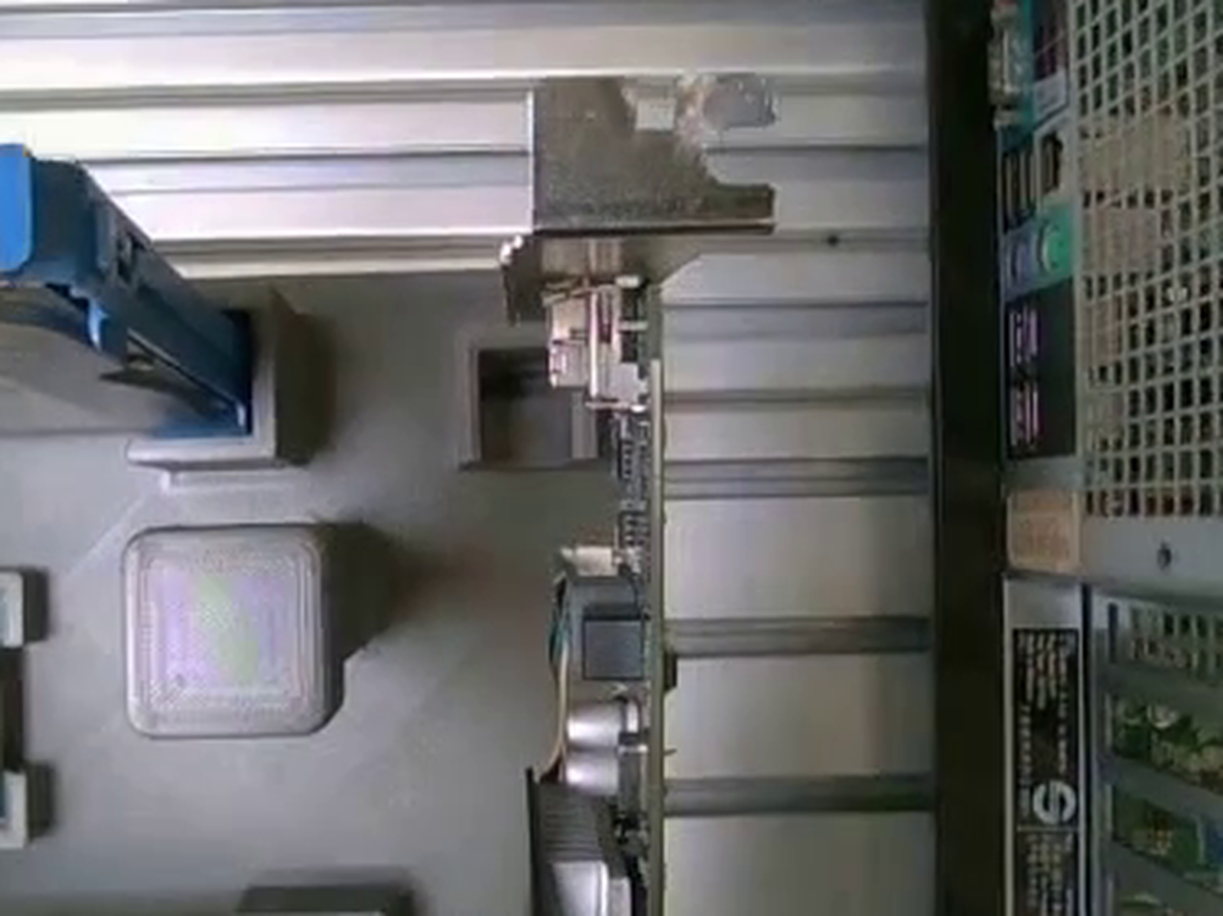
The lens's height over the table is 31.7cm.
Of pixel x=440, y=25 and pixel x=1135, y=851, pixel x=440, y=25 is lower.
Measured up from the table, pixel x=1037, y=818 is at 1.8cm.
